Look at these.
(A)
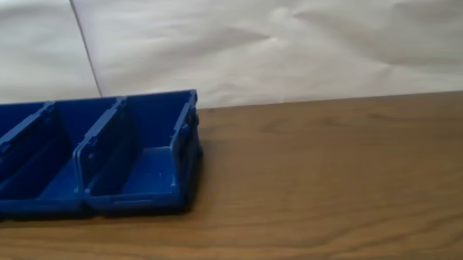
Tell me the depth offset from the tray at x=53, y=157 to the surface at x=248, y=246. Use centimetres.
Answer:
-14.4 centimeters
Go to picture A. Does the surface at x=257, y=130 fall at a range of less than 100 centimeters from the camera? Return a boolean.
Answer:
True
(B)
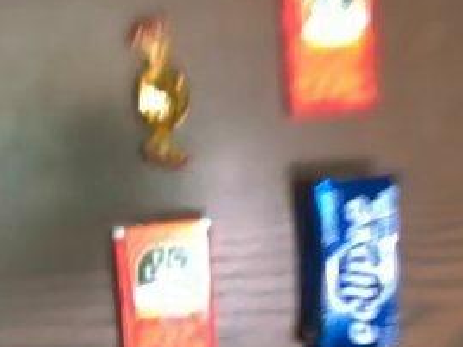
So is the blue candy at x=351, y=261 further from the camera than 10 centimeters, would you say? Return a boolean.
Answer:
True
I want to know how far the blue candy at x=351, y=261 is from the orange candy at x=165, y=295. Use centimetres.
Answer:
7.7 centimeters
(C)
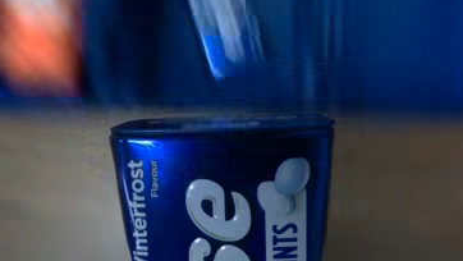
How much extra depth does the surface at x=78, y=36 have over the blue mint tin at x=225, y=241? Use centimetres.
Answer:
15.7 centimeters
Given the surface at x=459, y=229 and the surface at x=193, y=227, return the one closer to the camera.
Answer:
The surface at x=193, y=227
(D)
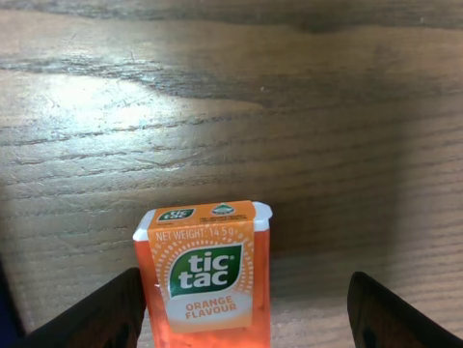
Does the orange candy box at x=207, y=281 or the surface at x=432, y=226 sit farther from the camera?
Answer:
The surface at x=432, y=226
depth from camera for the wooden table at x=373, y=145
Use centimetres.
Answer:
10.0 centimeters
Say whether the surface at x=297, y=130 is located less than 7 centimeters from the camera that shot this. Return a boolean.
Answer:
False
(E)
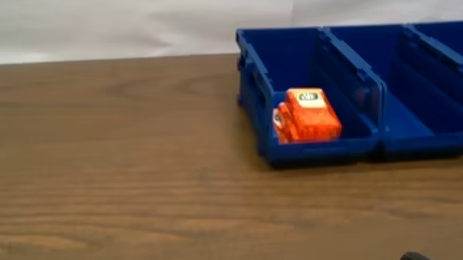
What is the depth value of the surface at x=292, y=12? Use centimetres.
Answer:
59.5 centimeters
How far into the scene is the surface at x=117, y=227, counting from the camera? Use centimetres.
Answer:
32.6 centimeters
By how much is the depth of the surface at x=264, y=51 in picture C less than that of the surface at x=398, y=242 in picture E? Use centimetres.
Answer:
8.2 centimeters
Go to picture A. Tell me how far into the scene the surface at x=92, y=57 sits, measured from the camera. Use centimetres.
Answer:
58.7 centimeters
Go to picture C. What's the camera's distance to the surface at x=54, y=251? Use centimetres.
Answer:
25.2 centimeters
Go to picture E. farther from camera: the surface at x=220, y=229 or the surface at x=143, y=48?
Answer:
The surface at x=143, y=48
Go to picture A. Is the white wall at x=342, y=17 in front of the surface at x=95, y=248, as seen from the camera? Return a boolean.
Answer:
False
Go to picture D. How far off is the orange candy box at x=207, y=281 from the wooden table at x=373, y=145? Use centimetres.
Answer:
6.7 centimeters
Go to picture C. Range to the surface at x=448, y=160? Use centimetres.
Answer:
24.4 centimeters
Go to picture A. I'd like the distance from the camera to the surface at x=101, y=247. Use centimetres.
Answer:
35.4 centimeters
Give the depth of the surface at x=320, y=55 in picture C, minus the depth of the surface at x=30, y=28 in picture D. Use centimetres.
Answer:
17.0 centimeters
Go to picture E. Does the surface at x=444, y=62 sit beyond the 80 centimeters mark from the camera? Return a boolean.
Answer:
False
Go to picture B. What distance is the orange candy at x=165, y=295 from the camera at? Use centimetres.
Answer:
22.3 centimeters
